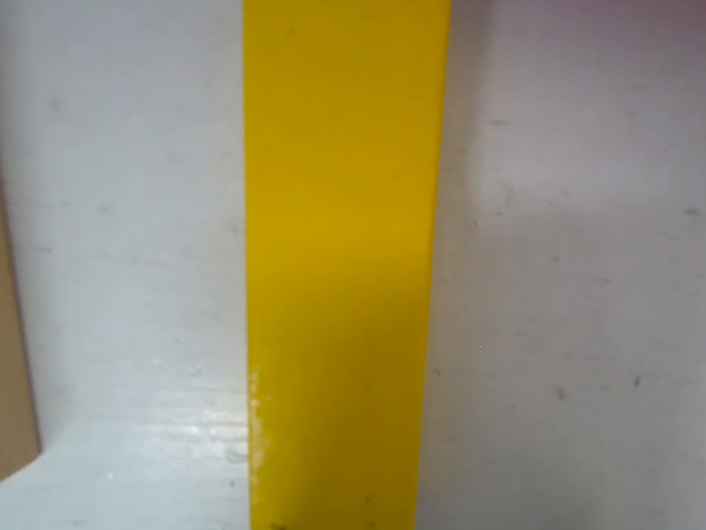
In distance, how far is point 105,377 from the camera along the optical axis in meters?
0.102

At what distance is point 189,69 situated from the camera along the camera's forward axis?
9.0cm

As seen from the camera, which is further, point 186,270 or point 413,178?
point 186,270

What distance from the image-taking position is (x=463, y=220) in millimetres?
85

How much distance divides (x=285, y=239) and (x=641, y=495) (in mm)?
90

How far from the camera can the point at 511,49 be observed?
0.261ft

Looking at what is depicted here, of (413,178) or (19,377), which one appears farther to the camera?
(19,377)

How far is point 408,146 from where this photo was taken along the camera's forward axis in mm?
73

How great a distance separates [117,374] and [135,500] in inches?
1.05

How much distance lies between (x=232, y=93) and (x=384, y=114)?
0.031m

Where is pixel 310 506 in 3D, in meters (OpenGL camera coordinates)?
(-0.007, -0.041, -0.082)

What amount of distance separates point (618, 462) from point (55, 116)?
12.5 centimetres

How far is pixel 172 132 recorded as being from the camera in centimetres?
9.2

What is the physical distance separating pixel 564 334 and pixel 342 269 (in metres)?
0.046

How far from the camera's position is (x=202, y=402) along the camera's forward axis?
10.0cm

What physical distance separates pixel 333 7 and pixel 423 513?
9.0cm

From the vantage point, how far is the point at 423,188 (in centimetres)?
7.4

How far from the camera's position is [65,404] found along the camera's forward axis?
104mm

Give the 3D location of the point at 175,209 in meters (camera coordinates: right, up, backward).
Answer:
(-0.031, 0.009, -0.094)

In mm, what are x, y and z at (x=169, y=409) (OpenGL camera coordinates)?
(-36, -28, -101)

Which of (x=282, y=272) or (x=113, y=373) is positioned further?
(x=113, y=373)
